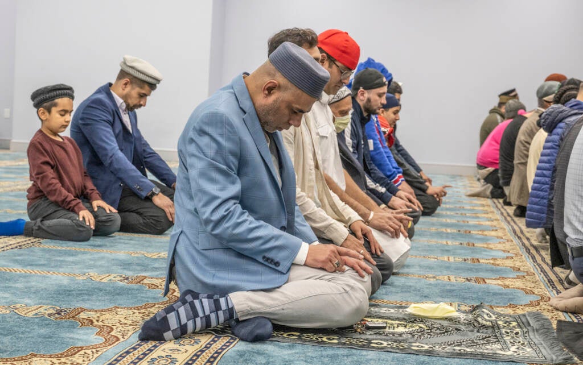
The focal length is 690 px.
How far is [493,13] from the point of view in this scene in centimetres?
1113

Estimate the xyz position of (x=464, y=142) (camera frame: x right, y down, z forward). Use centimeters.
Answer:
(284, -65, 1136)

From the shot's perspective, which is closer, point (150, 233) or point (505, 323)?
point (505, 323)

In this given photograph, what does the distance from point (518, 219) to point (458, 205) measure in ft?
3.43

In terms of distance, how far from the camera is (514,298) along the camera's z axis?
2992 mm

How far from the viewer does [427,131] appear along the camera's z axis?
11445mm

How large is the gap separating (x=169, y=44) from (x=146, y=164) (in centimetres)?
639

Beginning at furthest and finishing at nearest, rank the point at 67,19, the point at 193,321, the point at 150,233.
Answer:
the point at 67,19 → the point at 150,233 → the point at 193,321

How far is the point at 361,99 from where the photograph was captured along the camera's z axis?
409cm

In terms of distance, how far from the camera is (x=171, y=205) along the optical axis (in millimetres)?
4262

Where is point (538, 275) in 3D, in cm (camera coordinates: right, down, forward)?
(129, 48, 359)

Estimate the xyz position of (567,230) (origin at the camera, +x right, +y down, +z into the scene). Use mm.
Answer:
(1127, 196, 2820)

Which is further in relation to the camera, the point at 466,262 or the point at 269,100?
the point at 466,262

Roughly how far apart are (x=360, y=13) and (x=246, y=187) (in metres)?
9.85

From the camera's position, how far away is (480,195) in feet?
26.8

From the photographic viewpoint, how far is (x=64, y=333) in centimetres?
209

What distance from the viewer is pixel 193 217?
2119 millimetres

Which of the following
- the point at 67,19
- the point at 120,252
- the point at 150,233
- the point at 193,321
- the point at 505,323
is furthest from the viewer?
the point at 67,19

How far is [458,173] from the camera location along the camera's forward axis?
11469 mm

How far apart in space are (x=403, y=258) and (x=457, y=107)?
8.34 metres

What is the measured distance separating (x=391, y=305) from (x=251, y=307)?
0.84m

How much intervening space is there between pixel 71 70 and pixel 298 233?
30.6ft
